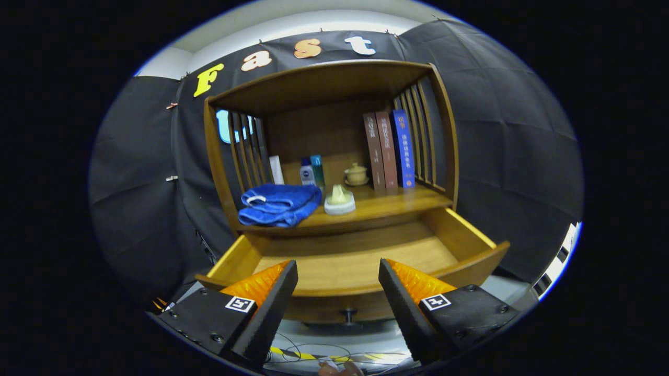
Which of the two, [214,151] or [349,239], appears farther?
[349,239]

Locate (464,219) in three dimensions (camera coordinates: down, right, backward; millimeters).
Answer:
(168, 773, -828)

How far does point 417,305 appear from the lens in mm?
65

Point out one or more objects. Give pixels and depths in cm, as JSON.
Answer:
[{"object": "white tube", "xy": [276, 169], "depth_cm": 58.3}, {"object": "countertop", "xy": [387, 209], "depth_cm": 36.7}, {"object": "wooden drawer", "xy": [460, 235], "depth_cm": 27.8}, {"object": "small bottle", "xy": [307, 173], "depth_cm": 61.6}, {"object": "pale handle", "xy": [339, 201], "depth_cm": 38.4}, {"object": "folded blue towel", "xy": [279, 203], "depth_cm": 38.1}]

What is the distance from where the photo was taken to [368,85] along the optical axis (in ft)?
1.32

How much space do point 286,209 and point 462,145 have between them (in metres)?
0.97

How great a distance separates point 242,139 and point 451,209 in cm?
60.9

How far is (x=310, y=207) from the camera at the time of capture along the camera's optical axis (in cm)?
41.5

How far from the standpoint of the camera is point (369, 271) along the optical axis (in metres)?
0.33

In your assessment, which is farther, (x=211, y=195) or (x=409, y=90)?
(x=211, y=195)

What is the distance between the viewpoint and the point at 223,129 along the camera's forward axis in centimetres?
85.2

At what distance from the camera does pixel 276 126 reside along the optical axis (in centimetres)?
61.4

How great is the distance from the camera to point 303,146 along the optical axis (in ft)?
2.10

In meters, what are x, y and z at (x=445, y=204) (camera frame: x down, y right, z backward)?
(0.026, 0.241, -0.333)

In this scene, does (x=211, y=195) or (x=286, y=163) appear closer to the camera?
(x=286, y=163)

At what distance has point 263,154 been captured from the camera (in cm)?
59.3

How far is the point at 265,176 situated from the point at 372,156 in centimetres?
38.1

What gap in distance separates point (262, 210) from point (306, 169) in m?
0.29
